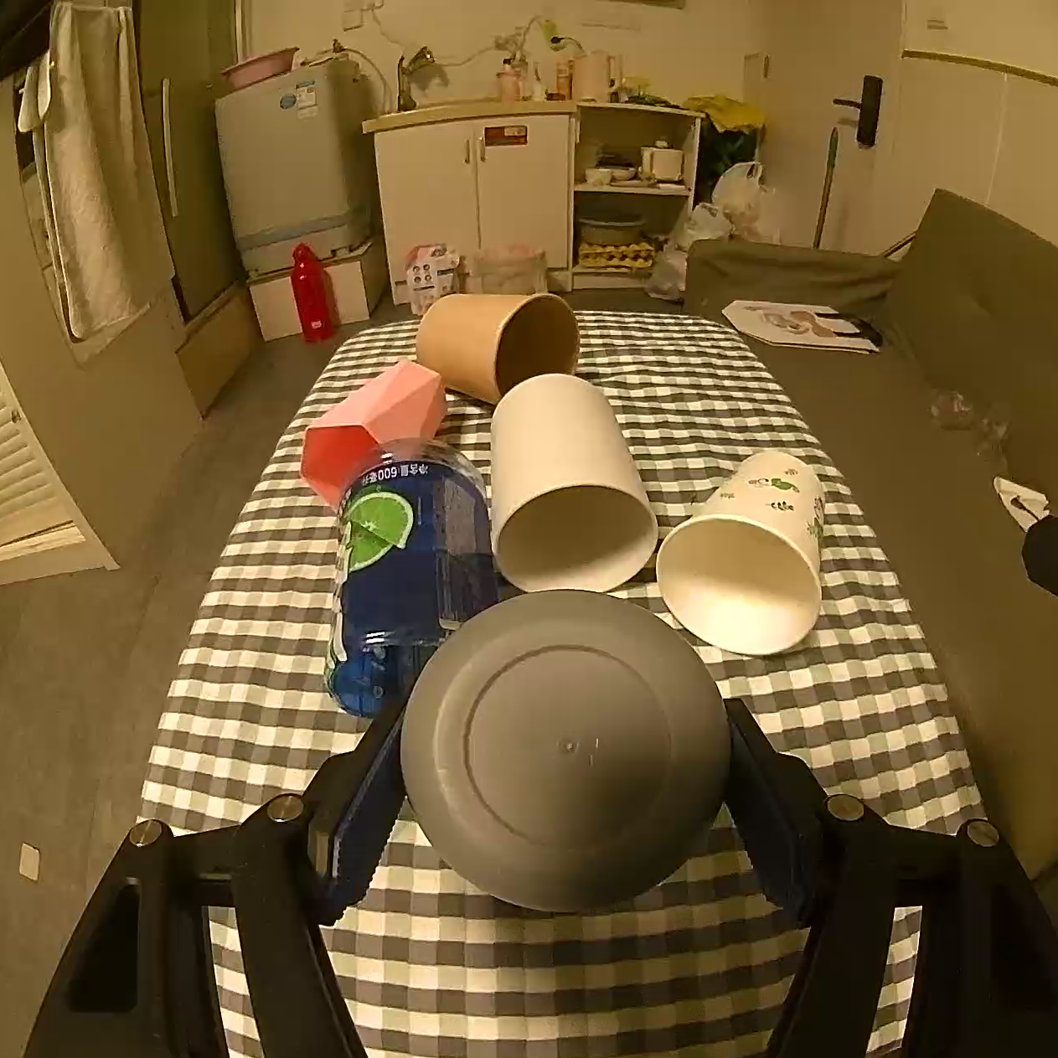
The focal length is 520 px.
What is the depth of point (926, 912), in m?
0.055
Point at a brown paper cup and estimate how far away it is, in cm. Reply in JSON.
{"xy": [487, 342], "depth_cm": 28.9}
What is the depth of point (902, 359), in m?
0.916
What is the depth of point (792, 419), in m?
0.354
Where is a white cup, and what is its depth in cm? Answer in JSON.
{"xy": [575, 523], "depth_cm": 24.5}
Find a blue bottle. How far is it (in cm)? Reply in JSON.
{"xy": [416, 557], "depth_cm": 17.8}
